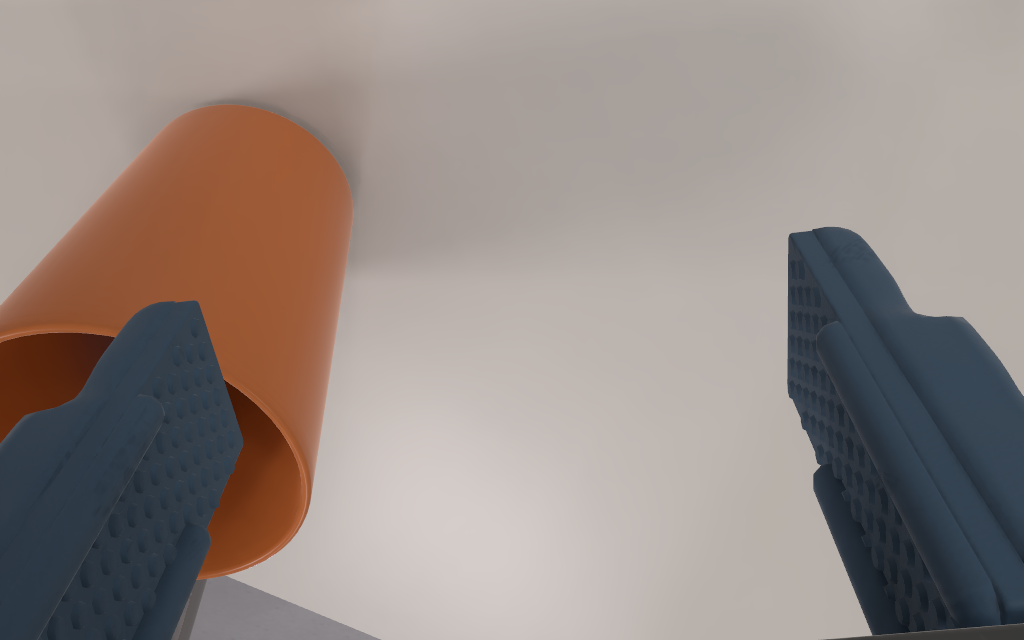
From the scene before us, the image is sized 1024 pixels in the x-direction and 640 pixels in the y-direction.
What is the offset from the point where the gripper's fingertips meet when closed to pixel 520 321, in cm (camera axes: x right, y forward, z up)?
(0.5, 14.4, 0.3)

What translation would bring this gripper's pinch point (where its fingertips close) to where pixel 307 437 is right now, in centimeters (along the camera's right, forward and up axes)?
(-3.8, 3.7, -1.9)

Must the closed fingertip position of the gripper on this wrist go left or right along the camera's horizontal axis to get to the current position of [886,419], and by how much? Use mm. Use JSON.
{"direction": "right", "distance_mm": 41}

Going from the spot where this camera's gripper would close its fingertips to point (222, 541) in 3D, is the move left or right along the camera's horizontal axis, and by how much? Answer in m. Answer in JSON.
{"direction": "left", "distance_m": 0.063}

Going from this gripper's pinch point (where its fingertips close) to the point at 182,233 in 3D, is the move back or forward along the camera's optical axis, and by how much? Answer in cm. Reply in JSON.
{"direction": "forward", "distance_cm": 4.2}

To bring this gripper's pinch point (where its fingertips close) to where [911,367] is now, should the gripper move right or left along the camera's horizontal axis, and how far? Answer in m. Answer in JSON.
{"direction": "right", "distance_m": 0.046}

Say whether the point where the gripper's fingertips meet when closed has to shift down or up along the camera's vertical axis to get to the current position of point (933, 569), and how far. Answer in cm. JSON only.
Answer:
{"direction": "down", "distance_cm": 1.8}

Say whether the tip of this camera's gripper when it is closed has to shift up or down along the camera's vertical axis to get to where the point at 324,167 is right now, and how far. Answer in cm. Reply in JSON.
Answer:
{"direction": "up", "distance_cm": 4.3}

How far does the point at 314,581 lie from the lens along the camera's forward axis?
380mm

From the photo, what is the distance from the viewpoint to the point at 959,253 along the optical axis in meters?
0.281

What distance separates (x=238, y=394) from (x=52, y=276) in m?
0.074

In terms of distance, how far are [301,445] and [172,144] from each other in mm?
89

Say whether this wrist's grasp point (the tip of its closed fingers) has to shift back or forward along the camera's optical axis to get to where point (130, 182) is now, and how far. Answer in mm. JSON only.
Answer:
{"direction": "forward", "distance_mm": 63}

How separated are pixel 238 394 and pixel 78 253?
0.071 m

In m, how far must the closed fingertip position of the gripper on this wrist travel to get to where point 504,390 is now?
0.163

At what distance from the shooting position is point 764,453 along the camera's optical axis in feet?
1.096

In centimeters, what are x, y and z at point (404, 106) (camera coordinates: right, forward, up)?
(-2.8, 25.2, 5.6)

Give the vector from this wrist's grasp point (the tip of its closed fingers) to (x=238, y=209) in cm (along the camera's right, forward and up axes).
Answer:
(-5.7, 5.6, 2.8)

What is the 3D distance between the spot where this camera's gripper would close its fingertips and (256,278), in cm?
6.7

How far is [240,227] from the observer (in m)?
0.205
